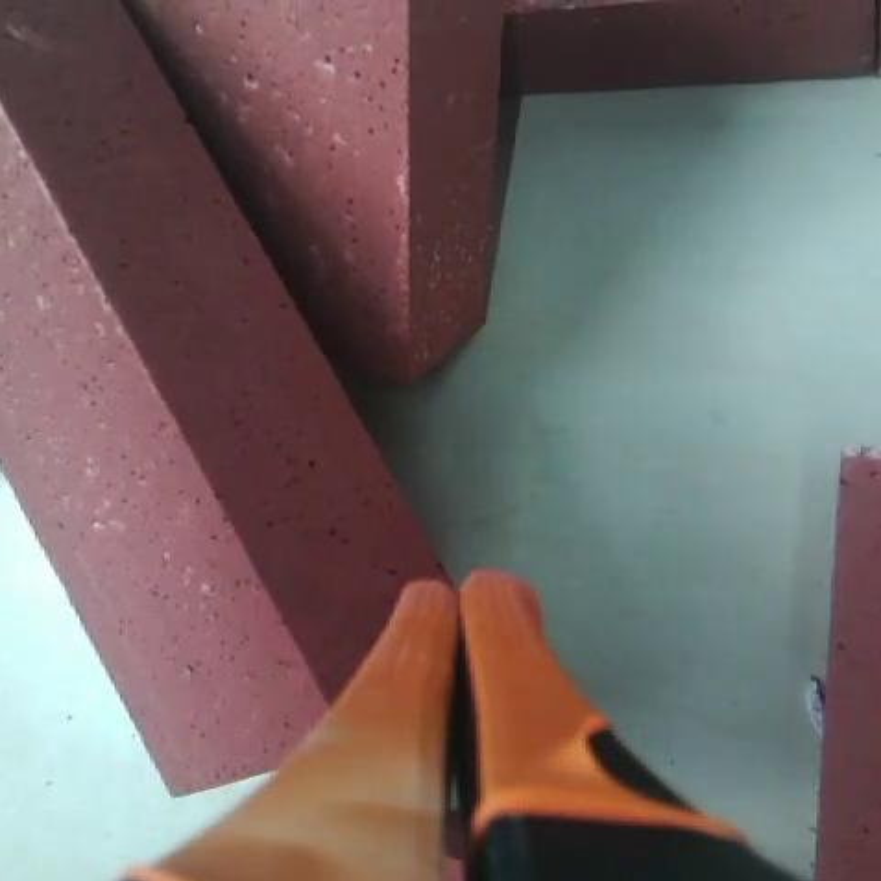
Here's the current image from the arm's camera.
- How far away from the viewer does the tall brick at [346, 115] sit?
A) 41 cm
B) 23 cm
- B
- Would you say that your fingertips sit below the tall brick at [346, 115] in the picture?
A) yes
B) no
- A
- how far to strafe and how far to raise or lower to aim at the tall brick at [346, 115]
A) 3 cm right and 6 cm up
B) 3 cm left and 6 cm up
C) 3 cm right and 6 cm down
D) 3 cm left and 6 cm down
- B
